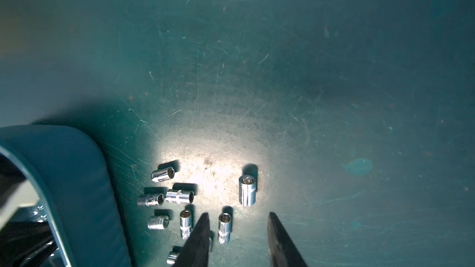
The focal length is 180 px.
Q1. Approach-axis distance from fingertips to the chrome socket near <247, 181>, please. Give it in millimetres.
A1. 63 millimetres.

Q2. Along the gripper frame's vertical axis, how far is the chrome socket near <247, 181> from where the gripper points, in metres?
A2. 0.025 metres down.

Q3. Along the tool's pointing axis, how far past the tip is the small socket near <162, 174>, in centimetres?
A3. 7.5 centimetres.

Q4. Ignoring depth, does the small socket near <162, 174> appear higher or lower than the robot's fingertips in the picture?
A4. Higher.

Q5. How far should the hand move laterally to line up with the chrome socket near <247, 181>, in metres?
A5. 0.012 metres right.

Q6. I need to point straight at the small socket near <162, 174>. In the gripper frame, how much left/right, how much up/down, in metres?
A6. 0.071 metres left, 0.029 metres down.

